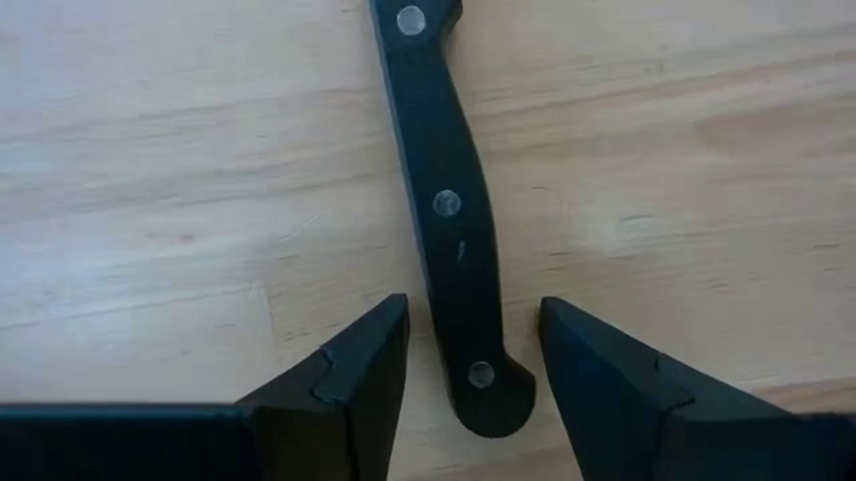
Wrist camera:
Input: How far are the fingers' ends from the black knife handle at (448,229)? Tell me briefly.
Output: The black knife handle at (448,229) is located 3.1cm from the end effector's fingertips.
